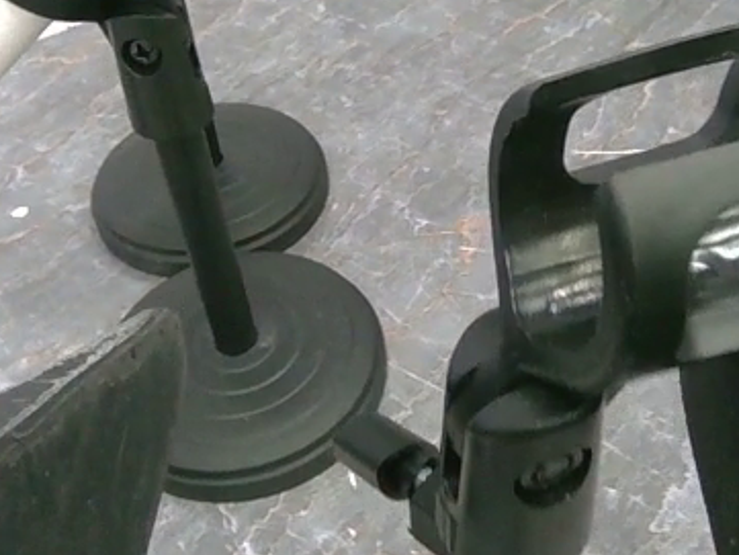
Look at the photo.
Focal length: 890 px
closest to cam between pixel column 306, row 105 and pixel column 578, row 209? Answer in JSON. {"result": "pixel column 578, row 209"}
Which sits in front relative to the camera, pixel column 656, row 504 or pixel column 471, row 388? Answer in JSON. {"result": "pixel column 471, row 388"}
Is pixel column 420, row 216 nearer to the camera than pixel column 37, row 396, or the other way round? Answer in JSON. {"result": "pixel column 37, row 396"}
Find the depth of pixel column 676, row 111. Answer in mm. Answer in JSON. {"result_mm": 457}
